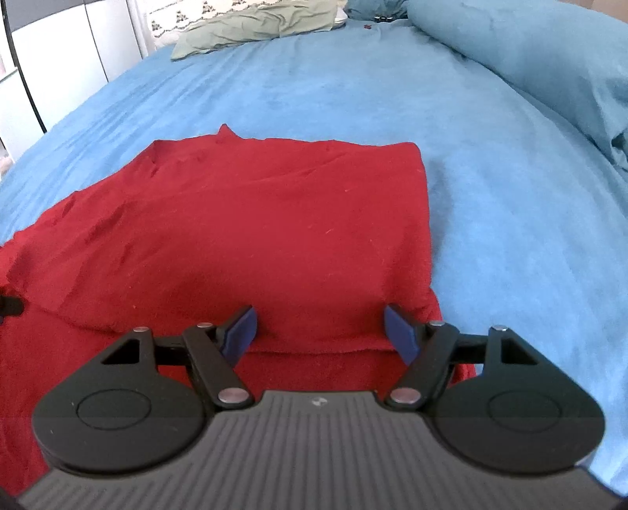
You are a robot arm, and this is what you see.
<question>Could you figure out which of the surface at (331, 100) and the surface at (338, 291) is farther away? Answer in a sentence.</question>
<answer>The surface at (331, 100) is further.</answer>
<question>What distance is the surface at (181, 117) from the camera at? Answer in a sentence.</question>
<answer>The depth is 40.0 centimetres.</answer>
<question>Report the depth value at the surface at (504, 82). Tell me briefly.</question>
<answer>Approximately 37.3 centimetres.</answer>
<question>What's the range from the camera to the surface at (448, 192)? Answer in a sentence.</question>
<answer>It's roughly 21.8 centimetres from the lens.</answer>
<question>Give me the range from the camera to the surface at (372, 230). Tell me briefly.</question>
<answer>About 16.3 centimetres.</answer>
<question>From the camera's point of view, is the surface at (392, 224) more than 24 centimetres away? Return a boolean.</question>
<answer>False</answer>
